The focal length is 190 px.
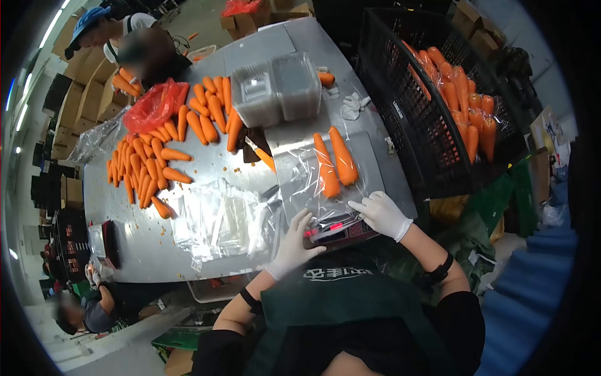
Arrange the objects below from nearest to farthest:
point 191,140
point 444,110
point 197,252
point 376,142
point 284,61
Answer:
point 444,110
point 284,61
point 376,142
point 197,252
point 191,140

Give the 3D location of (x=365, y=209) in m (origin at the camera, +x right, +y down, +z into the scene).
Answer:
(0.179, 0.056, 0.434)

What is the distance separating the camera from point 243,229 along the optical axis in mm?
659

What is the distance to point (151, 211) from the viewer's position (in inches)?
30.47

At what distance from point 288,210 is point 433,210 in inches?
54.84

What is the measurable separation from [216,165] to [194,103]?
29.9 cm

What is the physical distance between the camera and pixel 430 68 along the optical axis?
454mm

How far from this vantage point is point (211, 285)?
142.1cm

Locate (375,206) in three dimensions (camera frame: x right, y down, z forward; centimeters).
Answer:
(20.1, 4.8, 42.2)

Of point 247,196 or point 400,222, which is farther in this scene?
point 247,196

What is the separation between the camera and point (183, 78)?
0.867 metres

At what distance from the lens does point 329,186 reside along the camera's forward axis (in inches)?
19.43

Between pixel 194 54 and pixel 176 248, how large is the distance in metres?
2.090

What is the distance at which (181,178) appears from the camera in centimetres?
72.8

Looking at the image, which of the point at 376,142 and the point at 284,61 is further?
the point at 376,142

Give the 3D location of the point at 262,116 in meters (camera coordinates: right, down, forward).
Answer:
(-0.092, -0.229, 0.606)

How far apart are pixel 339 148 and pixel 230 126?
1.382ft

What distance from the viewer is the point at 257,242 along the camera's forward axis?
0.644 meters

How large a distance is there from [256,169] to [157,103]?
2.647 feet

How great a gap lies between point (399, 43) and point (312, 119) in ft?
1.340

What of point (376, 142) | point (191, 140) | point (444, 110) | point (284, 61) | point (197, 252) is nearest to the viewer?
point (444, 110)

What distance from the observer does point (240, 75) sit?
567 mm

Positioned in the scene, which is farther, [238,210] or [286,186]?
[238,210]
